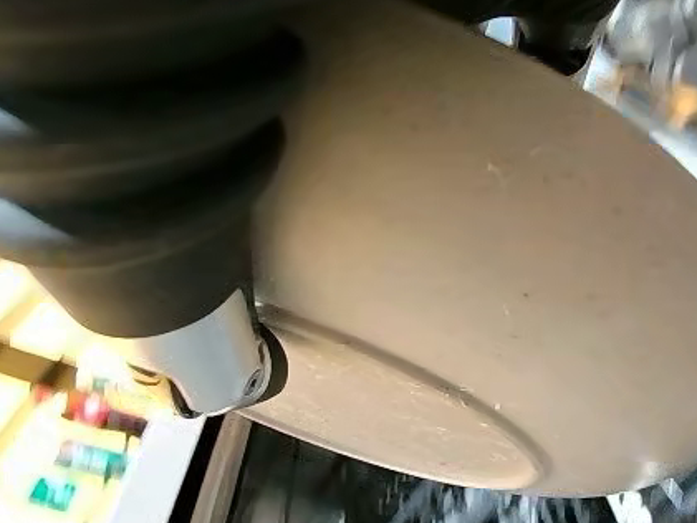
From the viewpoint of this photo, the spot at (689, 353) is 10 centimeters away.
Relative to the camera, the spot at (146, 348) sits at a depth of 8 centimeters.
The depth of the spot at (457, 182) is 8 centimeters.
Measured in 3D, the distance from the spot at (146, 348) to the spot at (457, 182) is 6 centimeters.
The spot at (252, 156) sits 7 centimeters from the camera.
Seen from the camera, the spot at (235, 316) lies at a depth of 9 centimeters.
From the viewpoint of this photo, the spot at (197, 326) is 8 centimeters away.
